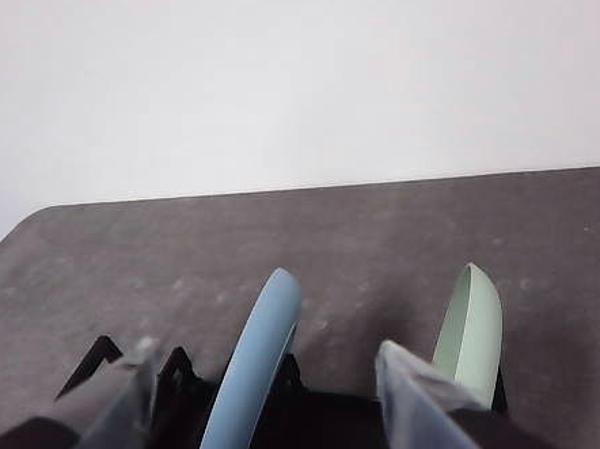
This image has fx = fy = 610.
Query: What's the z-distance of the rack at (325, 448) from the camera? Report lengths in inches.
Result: Approximately 21.1 in
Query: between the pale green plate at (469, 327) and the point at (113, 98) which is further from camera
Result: The point at (113, 98)
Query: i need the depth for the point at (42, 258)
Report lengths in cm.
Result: Approximately 95.0 cm
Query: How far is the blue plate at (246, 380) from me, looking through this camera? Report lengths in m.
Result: Approximately 0.404 m
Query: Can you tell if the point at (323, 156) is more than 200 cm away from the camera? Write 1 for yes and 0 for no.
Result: 0
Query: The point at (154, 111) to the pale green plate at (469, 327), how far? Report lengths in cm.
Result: Approximately 65.8 cm
